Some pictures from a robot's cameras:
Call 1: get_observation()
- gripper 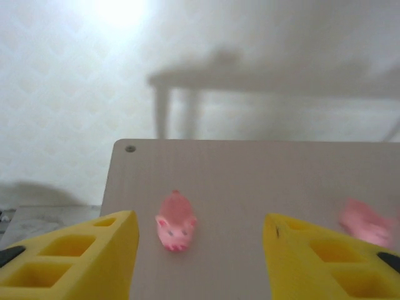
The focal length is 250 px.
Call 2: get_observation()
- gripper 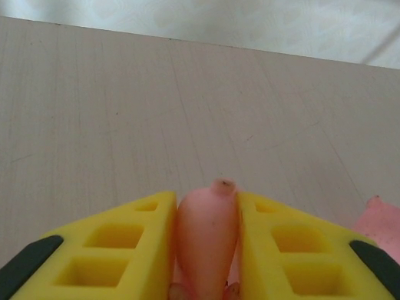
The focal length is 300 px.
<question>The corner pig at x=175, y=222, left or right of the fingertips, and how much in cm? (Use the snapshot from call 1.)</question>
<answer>Maybe 2.2 centimeters to the left.</answer>
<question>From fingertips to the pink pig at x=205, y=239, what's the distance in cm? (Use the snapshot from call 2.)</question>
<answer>1.4 centimeters away.</answer>
